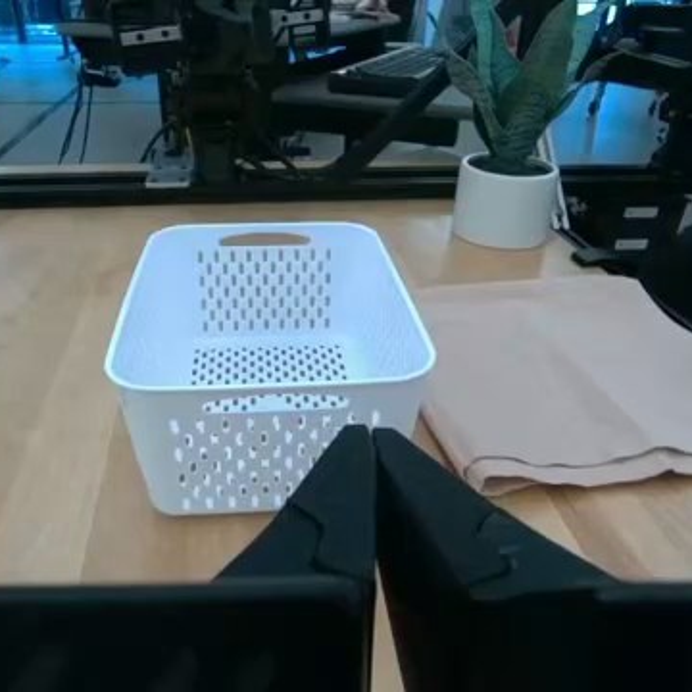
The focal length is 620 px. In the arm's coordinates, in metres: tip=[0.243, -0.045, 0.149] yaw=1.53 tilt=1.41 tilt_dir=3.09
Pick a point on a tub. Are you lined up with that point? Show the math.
Tub: at (270, 356)
Going straight down, the gripper lands: below the image
Offset right in the image ≈ -0.040 m
Offset up in the image ≈ 0.281 m
Image right, in the arm's axes = (cos(yaw), sin(yaw)) = (cos(1.53), sin(1.53)) = (0.041, 0.999)
Image up, in the arm's axes = (-sin(yaw), cos(yaw)) = (-0.999, 0.041)
Move = offset right × image right + offset up × image up = -0.040 × (0.041, 0.999) + 0.281 × (-0.999, 0.041) = (-0.282, -0.028) m
New position = tip + move = (0.243, -0.045) + (-0.282, -0.028) = (-0.039, -0.073) m
Length of the move = √((-0.282)² + (-0.028)²) = 0.283 m
Lined up (within 0.02 m)? 0.283 ≥ 0.02, so no
